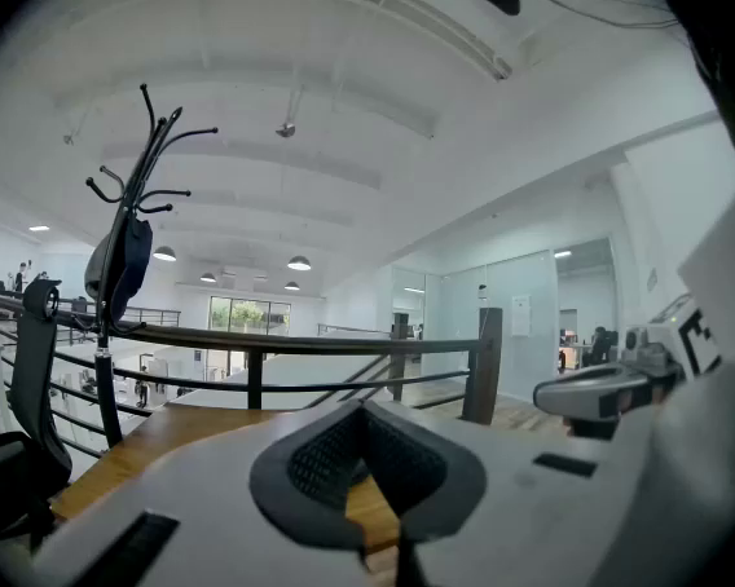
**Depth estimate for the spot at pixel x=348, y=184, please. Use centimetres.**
About 376.2cm

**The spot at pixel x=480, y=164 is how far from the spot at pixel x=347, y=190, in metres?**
About 2.877m

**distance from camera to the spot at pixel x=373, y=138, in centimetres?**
About 275.0cm

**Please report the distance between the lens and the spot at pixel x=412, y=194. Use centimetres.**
About 282.4cm

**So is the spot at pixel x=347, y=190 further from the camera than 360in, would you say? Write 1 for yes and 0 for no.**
0

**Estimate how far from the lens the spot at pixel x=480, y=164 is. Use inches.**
About 66.9in

